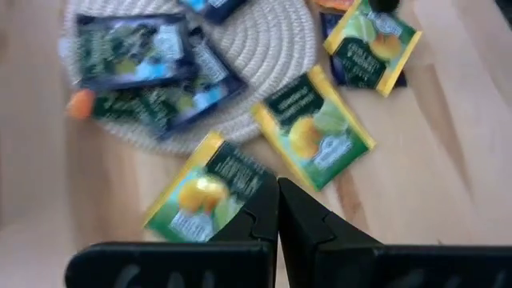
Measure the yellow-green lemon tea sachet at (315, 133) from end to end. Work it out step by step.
True size ≈ 7.5 cm
Endpoints: (282, 87), (342, 170)
Size in pixels = √((342 − 282)² + (170 − 87)²) = 102 px
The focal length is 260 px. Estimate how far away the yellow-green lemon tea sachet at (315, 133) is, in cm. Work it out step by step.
Depth = focal length × true size / size in pixels = 260 × 7.5 / 102 = 19.1 cm
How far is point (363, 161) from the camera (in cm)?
19.6
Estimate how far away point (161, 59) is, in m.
0.176
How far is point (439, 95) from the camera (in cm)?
22.2
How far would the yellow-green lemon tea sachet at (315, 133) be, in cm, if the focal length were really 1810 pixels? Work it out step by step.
Depth = focal length × true size / size in pixels = 1810 × 7.5 / 102 = 133.1 cm
